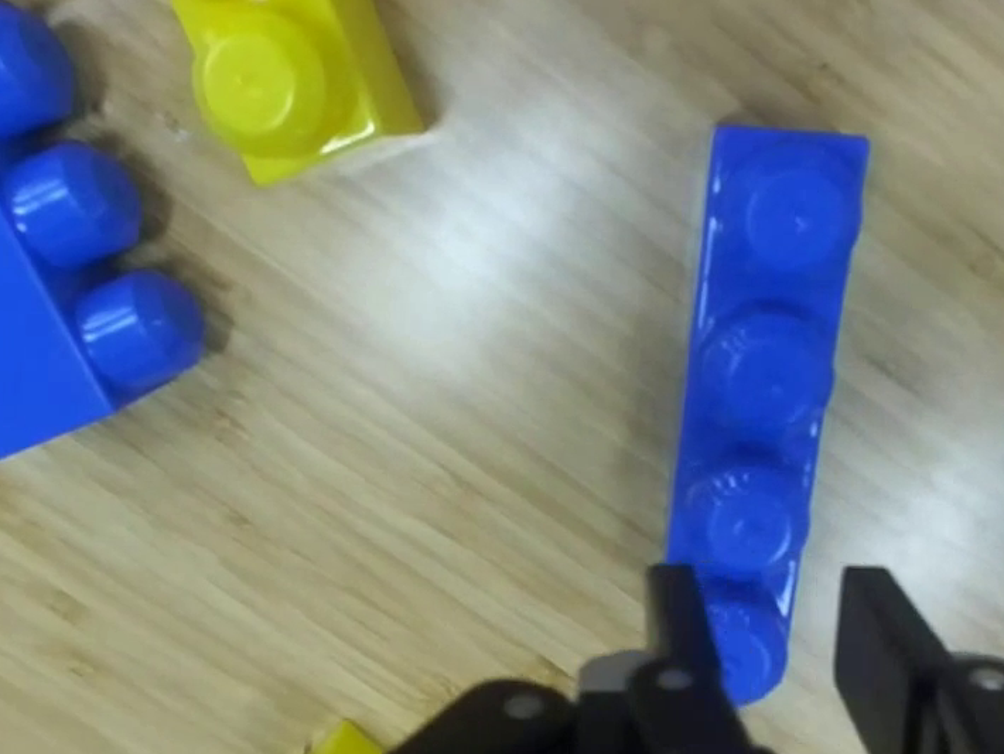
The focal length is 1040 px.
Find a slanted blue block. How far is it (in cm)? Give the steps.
Position in the image: (789, 176)
Endpoints: (685, 406), (821, 423)
Apparent size = √((821 - 685)² + (423 - 406)²) = 137 px
Actual size ≈ 2.8 cm
Depth = focal length · actual size / apparent size = 1040 · 2.8 / 137 = 21.3 cm
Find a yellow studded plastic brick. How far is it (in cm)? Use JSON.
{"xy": [299, 77], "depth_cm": 19.7}
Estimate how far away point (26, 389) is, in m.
0.249
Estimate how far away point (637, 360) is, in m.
0.265
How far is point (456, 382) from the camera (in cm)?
27.1
